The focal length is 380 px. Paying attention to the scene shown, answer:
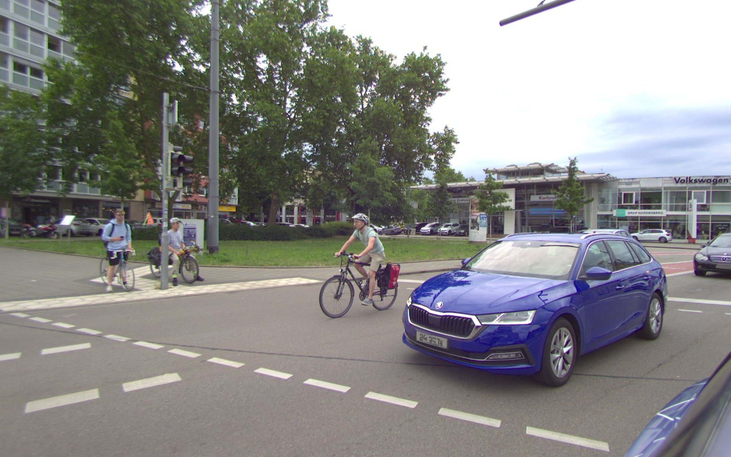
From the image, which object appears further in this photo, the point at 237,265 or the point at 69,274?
the point at 237,265

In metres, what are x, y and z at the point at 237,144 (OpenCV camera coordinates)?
(-9.56, -6.01, 28.47)

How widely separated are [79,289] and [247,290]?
3.66m

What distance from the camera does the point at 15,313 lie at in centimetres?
656

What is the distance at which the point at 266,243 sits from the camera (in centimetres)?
2464

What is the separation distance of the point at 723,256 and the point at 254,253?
56.5ft

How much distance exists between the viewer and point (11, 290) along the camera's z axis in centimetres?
836

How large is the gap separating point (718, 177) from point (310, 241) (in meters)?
45.5

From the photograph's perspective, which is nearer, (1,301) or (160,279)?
(1,301)

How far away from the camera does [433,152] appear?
3354 cm

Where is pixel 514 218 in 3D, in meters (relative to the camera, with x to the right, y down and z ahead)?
(20.06, -1.32, 51.69)

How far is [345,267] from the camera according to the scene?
22.1 feet

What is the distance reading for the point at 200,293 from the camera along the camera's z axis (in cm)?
876

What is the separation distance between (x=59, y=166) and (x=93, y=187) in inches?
598

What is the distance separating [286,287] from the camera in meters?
9.88

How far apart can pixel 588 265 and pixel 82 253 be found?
16.5 m

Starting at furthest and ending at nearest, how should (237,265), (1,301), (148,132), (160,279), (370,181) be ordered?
1. (148,132)
2. (370,181)
3. (237,265)
4. (160,279)
5. (1,301)

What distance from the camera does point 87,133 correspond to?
2625cm

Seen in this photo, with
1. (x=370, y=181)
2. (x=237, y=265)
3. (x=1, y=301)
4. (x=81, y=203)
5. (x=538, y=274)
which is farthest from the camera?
(x=81, y=203)

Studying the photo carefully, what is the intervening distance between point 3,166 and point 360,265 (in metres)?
23.3

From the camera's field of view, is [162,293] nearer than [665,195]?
Yes

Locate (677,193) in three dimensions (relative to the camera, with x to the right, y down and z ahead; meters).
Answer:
(36.13, -3.87, 44.76)

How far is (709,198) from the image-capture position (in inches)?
1681
